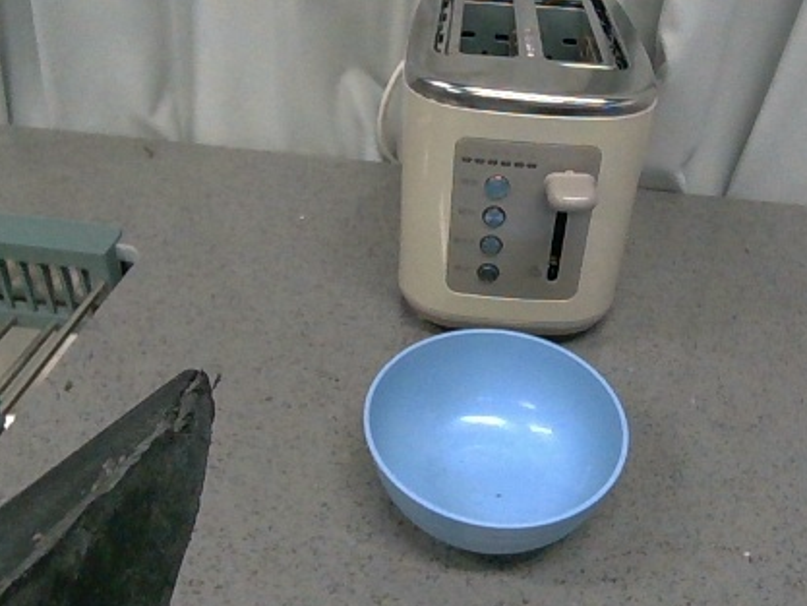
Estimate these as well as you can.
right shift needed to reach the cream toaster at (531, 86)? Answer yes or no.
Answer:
yes
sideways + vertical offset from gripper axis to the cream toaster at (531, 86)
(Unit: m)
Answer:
You'd move 0.036 m to the right and 0.067 m down.
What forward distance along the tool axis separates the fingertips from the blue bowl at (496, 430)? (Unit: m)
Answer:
Looks like 0.262 m.
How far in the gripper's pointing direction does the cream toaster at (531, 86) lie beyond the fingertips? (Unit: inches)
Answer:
Close to 13.6 in.
